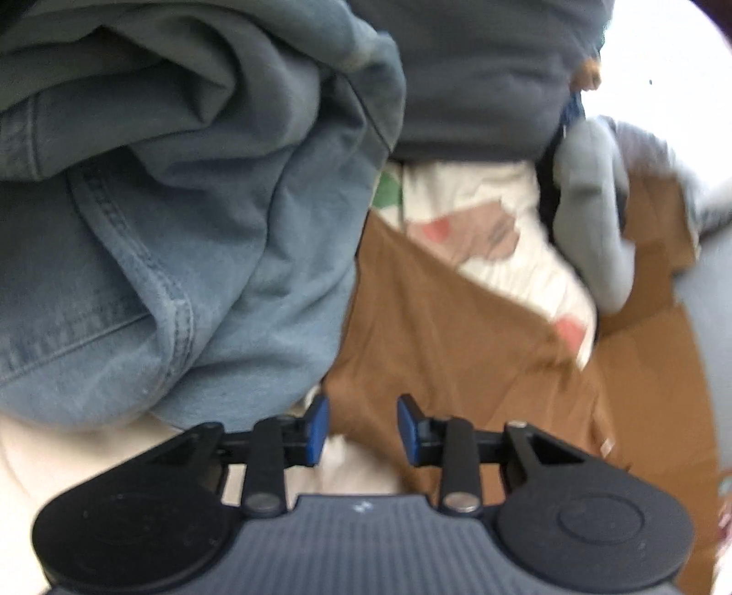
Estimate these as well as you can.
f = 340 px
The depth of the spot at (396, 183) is 33 centimeters.
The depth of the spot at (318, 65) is 12 centimeters.
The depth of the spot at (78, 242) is 11 centimeters.
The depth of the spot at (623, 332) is 52 centimeters.
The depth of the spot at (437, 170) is 34 centimeters.
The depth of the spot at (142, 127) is 9 centimeters.
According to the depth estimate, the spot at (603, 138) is 32 centimeters from the camera.
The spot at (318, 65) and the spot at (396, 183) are 22 centimeters apart.
